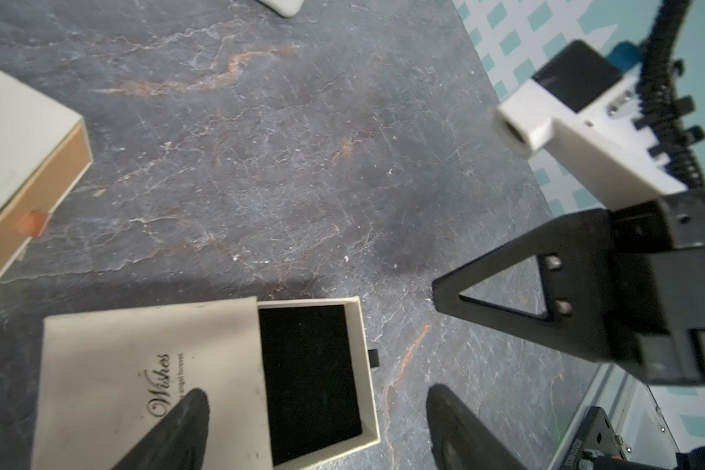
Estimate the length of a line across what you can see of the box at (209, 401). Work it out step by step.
Real size ≈ 14.7 cm
Edges: (38, 401), (373, 401)
Size in the image = 373 − 38 = 335 px
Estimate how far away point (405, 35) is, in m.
0.402
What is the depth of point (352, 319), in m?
0.178
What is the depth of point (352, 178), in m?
0.256
